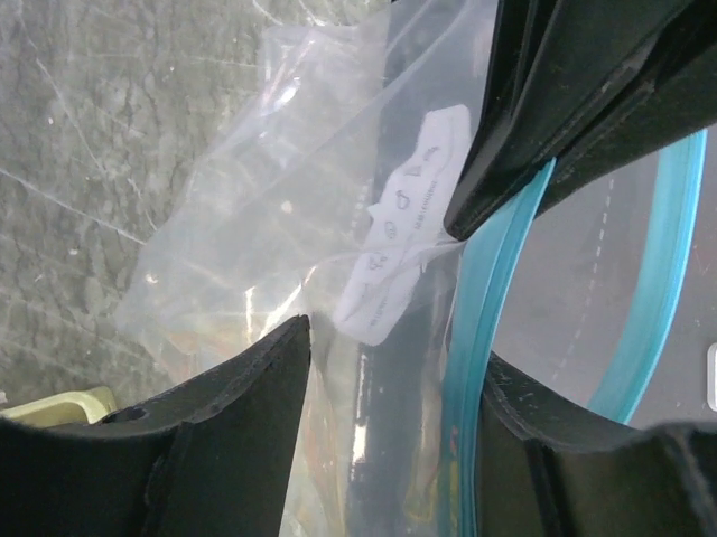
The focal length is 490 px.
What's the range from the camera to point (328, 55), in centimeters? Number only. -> 42.7
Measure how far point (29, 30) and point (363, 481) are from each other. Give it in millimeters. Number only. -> 438
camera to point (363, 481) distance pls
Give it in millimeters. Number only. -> 413
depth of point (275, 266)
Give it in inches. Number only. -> 15.8
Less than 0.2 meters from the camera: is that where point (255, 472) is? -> Yes
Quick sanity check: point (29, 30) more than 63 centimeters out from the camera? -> No
